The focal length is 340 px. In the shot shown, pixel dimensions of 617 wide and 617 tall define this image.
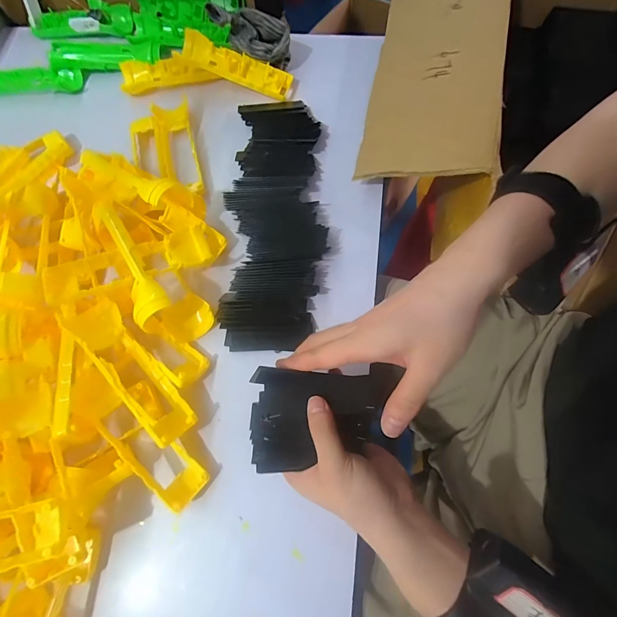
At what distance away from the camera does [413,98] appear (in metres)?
0.400

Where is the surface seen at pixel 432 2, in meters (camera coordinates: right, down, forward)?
(0.156, -0.386, 0.427)

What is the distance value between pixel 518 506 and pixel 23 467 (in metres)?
0.443

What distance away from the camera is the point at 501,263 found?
22.9 cm

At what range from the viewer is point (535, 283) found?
266mm

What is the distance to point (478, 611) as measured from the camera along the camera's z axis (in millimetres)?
233

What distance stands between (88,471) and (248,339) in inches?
7.56

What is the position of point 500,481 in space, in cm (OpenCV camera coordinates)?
(18.4, 16.6, 32.4)

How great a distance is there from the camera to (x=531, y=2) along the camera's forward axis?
53.2 cm

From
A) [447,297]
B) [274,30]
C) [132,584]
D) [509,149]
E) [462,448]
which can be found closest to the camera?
[447,297]

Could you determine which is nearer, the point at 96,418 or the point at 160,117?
the point at 96,418

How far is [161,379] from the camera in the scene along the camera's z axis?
0.345 m

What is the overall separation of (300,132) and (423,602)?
49.4cm

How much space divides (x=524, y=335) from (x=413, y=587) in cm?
26.5

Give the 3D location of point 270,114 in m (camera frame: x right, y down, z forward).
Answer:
(-0.053, -0.265, 0.462)

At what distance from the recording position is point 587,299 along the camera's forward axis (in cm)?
38.2

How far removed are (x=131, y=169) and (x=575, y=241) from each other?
430 mm

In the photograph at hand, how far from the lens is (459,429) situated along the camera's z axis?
40.4cm

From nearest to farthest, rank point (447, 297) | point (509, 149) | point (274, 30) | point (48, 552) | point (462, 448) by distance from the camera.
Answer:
point (447, 297)
point (48, 552)
point (462, 448)
point (274, 30)
point (509, 149)

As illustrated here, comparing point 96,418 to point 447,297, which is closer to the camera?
point 447,297

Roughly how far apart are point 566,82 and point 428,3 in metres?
0.232

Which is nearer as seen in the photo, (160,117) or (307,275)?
(307,275)

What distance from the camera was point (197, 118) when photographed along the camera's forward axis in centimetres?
47.6
